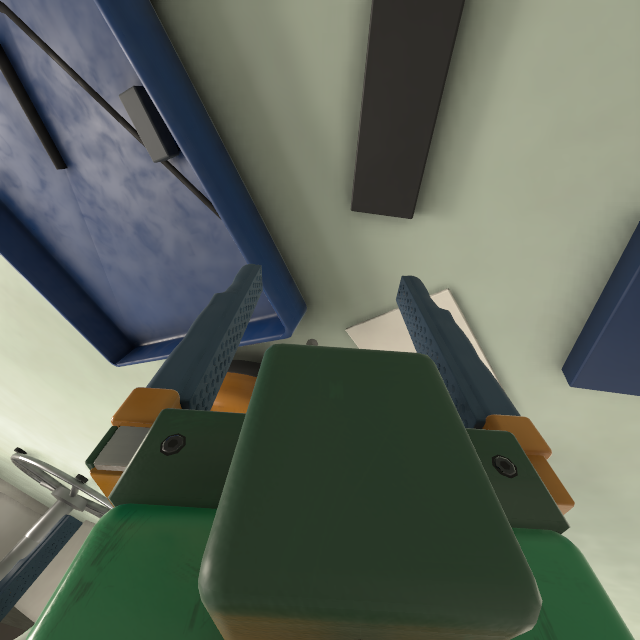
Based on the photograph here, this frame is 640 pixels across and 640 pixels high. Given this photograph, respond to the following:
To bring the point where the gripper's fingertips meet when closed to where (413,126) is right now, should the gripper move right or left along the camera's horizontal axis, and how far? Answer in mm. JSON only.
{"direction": "right", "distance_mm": 67}

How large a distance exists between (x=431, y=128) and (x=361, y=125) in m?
0.055

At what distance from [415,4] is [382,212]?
13.3 cm

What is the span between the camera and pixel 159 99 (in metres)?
0.229

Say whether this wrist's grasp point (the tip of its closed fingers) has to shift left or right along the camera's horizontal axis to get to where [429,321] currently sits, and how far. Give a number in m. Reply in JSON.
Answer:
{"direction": "right", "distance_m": 0.041}

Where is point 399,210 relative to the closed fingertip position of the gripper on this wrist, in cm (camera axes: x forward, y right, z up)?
(9.3, 6.7, 7.9)

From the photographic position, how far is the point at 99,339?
525mm

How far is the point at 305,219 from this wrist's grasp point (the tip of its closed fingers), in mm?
172

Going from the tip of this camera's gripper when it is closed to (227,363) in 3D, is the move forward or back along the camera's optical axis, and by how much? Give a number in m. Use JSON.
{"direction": "back", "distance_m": 0.058}

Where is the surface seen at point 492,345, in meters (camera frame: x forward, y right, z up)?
(0.331, 0.204, -0.030)

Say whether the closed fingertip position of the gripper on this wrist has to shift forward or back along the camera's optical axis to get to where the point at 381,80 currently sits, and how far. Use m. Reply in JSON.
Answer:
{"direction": "forward", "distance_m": 0.044}

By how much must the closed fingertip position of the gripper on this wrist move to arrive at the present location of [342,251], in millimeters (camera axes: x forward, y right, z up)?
(154, 19, 56)

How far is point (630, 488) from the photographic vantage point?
0.395 meters

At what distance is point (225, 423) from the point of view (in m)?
0.061

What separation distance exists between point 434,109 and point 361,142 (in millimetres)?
58

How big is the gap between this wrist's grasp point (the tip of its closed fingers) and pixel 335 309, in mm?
206

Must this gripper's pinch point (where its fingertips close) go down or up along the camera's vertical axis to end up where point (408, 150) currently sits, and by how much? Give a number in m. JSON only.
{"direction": "up", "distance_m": 0.118}

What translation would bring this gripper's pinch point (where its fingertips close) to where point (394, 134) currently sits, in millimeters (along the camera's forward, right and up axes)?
(60, 54, 129)

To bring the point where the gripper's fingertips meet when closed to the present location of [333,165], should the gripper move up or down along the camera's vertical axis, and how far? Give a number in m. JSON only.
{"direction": "up", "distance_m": 0.128}

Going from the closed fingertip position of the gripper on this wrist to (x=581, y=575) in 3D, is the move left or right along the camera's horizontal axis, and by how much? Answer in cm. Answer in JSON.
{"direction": "right", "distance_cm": 3.3}
